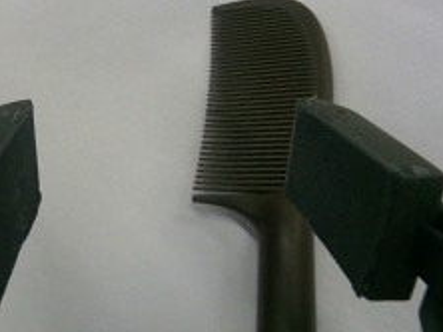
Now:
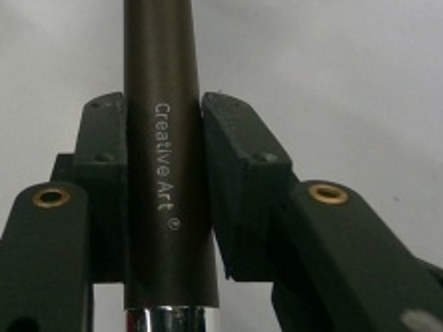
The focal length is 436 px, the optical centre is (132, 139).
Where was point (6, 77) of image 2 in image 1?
out of view
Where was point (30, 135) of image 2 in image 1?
out of view
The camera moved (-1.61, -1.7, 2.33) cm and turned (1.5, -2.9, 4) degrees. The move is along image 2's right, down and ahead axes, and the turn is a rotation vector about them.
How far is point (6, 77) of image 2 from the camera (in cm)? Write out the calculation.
In image 1: out of view, so can't triangulate
Depth by eye ≈ 24.9 cm
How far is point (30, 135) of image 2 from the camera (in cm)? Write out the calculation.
In image 1: out of view, so can't triangulate
Depth by eye ≈ 22.2 cm
